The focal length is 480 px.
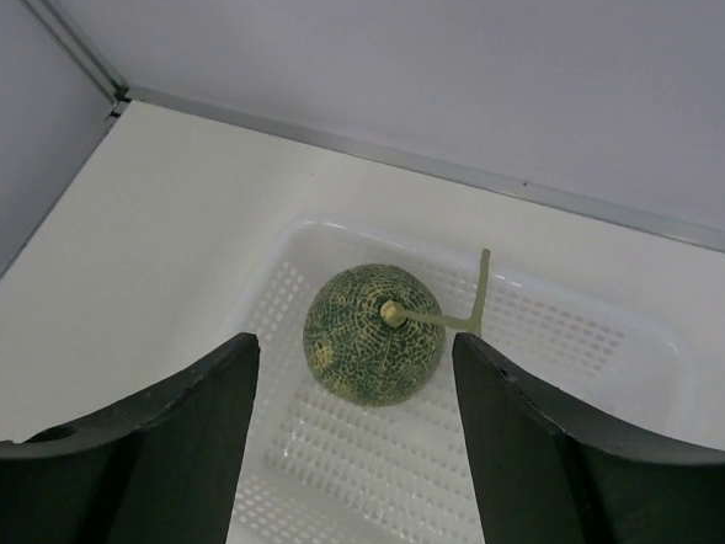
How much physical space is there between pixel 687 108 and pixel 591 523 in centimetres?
40.8

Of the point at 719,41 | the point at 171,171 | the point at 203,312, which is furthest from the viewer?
the point at 171,171

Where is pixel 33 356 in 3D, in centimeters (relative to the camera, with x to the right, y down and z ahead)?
(-37.5, 9.6, 54.6)

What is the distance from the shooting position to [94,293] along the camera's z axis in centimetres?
56.9

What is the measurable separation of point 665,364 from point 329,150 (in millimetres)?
425

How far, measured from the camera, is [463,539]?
0.398m

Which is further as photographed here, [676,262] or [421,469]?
[676,262]

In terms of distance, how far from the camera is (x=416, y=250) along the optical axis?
1.322 feet

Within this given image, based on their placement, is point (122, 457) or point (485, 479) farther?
point (485, 479)

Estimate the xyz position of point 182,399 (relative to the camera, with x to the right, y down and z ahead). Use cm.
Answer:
(-3.4, 2.4, 9.0)

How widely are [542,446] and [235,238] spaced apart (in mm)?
525

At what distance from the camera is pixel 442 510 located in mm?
410

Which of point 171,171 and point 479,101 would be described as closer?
point 479,101

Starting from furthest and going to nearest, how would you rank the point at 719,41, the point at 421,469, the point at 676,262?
the point at 676,262, the point at 421,469, the point at 719,41

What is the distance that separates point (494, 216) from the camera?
52.4 cm

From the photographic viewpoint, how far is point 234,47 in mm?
535

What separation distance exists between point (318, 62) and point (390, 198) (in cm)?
16.4

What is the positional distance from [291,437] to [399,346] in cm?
16.2

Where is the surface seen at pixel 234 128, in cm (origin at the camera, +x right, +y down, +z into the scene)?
(-17.0, -19.1, 64.4)

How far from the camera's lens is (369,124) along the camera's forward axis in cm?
55.5

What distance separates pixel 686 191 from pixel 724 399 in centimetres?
18.8

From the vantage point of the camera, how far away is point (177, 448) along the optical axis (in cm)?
8.4

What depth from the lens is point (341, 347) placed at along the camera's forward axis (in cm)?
36.4
